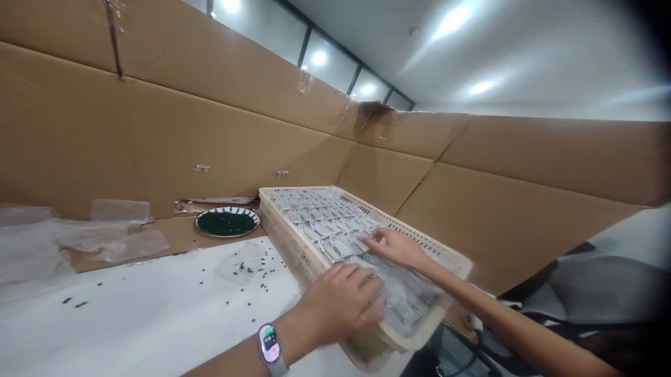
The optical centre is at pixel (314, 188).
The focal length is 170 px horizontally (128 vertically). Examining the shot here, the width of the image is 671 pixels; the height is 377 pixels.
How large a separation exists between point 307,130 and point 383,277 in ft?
1.987

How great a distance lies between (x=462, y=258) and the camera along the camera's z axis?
494 millimetres

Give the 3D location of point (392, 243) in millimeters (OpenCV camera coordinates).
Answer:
(166, 155, 353)

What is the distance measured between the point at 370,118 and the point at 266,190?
0.587m

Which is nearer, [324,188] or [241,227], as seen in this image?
[241,227]

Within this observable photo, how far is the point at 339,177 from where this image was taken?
85.0 centimetres

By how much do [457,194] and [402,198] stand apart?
0.535 ft

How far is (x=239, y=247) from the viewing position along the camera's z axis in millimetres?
464

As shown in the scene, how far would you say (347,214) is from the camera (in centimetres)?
62.1

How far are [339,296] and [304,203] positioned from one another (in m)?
0.377

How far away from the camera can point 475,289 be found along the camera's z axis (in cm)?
26.8

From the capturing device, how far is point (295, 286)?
15.59 inches

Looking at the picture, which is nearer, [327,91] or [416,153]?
[327,91]

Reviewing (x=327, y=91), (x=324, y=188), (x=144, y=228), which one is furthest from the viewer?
(x=324, y=188)

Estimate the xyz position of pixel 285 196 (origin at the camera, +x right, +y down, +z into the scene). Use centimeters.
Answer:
(-10.8, 3.6, 61.2)

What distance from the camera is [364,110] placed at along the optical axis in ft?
2.226

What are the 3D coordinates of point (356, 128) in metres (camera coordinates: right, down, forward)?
(0.181, -0.346, 0.721)

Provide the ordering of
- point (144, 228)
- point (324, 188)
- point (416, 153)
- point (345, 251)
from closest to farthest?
point (345, 251) < point (144, 228) < point (416, 153) < point (324, 188)

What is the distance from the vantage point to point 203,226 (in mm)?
487

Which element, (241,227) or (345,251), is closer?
(345,251)

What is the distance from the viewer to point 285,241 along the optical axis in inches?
18.70

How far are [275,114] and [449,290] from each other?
654mm

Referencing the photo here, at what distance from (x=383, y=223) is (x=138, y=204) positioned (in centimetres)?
78.7
